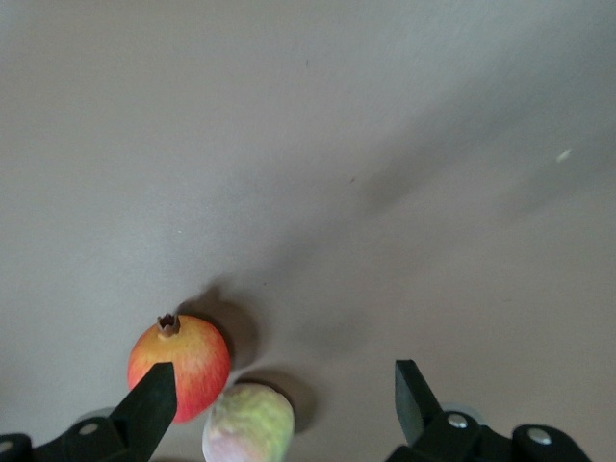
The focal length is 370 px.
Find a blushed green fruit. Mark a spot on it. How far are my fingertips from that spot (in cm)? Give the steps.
Where the fingertips would meet: pixel (285, 368), depth ≈ 16.4 cm
Blushed green fruit: pixel (251, 421), depth ≈ 28.6 cm
Ahead = object depth - fingertip depth = 28.6 - 16.4 = 12.2 cm
Right of the fingertips ≈ -3.5 cm
Down from the fingertips ≈ 8.6 cm
Straight-line distance = √(ahead² + right² + down²) = √(12.2² + (-3.5)² + 8.6²) = 15.3 cm
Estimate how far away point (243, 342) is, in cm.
31.3
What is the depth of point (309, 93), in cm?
24.0
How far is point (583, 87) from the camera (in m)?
0.21
